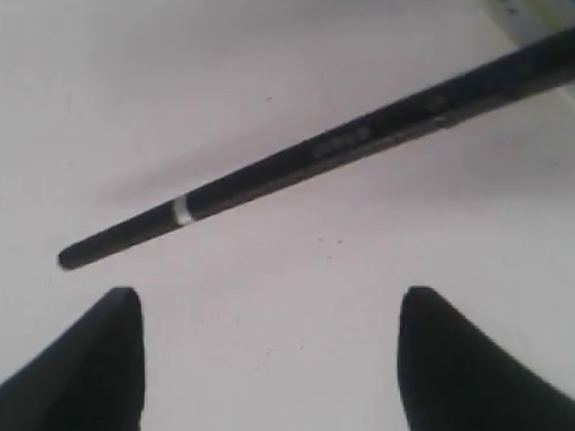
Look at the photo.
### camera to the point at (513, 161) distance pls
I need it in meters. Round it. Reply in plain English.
Roughly 0.17 metres from the viewpoint.

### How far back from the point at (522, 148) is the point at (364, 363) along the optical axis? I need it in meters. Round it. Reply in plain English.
It's 0.04 metres farther away.

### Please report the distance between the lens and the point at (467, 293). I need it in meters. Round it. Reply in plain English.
The depth is 0.19 metres.

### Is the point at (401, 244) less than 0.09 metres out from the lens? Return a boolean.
false

